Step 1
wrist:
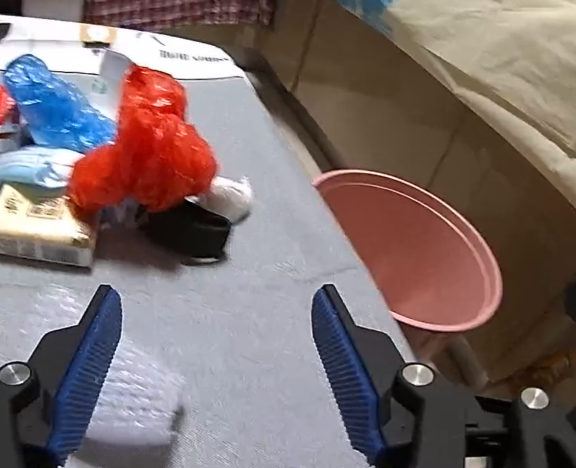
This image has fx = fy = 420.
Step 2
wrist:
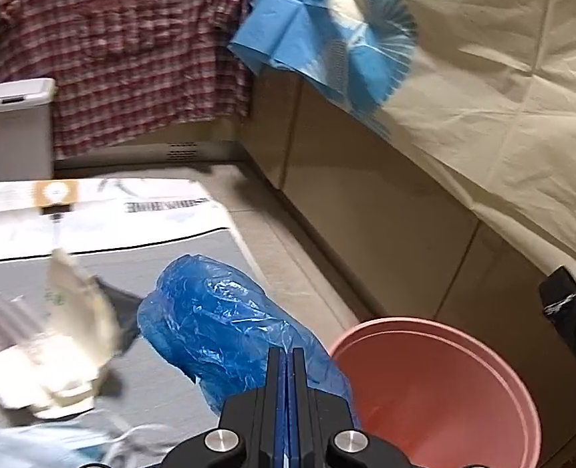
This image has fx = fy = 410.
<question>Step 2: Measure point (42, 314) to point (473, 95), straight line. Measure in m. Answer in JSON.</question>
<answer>{"answer_m": 0.544}</answer>
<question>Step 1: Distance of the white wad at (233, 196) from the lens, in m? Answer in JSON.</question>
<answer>{"answer_m": 0.315}</answer>
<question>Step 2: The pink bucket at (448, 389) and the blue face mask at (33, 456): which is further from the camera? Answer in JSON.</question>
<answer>{"answer": "pink bucket"}</answer>
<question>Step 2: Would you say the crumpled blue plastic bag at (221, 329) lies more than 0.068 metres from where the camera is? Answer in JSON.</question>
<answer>{"answer": true}</answer>
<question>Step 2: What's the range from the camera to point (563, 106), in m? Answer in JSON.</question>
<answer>{"answer_m": 0.362}</answer>
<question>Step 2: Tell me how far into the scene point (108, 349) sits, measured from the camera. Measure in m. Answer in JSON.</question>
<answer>{"answer_m": 0.262}</answer>
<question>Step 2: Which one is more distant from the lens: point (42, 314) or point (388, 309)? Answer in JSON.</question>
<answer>{"answer": "point (388, 309)"}</answer>
